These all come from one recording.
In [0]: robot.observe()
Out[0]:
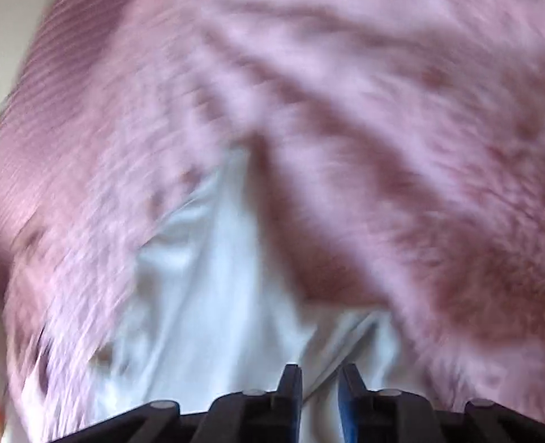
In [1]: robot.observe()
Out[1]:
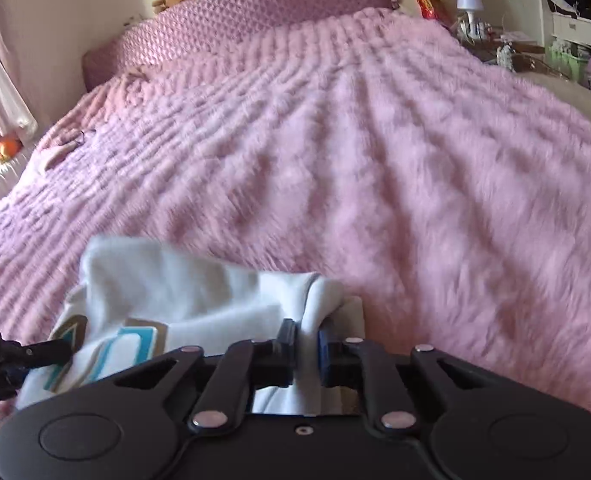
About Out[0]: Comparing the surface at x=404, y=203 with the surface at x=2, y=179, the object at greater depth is the surface at x=2, y=179.
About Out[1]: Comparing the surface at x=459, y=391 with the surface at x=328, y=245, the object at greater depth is the surface at x=328, y=245.
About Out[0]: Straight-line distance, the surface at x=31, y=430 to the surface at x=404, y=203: 1473 millimetres.
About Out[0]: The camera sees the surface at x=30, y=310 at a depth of 1508 millimetres.
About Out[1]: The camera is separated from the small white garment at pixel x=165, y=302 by 207 millimetres.
